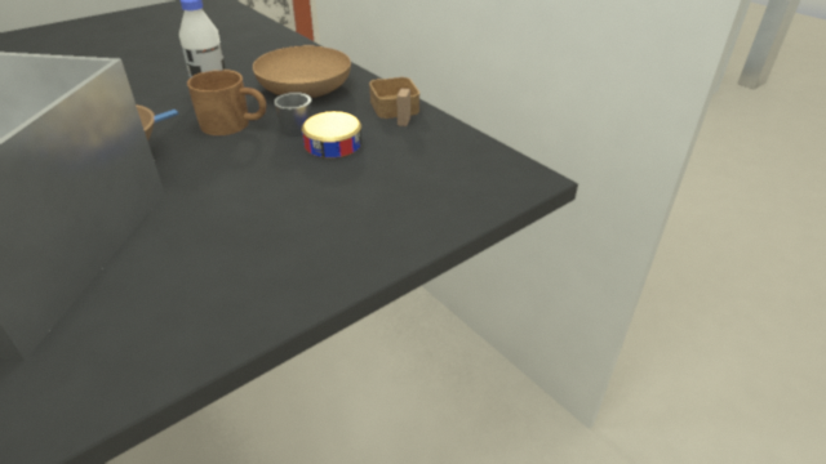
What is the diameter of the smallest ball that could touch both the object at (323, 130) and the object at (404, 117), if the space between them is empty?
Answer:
7.1 cm
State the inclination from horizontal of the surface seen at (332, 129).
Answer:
0 degrees
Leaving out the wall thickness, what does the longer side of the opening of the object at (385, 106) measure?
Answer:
7.4 cm
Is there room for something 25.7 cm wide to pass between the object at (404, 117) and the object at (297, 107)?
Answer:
no
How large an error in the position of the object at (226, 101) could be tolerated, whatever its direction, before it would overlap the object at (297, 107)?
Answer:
1.5 cm
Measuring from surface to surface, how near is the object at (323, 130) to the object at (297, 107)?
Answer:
1.2 cm
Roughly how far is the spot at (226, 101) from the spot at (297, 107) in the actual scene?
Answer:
10.6 cm
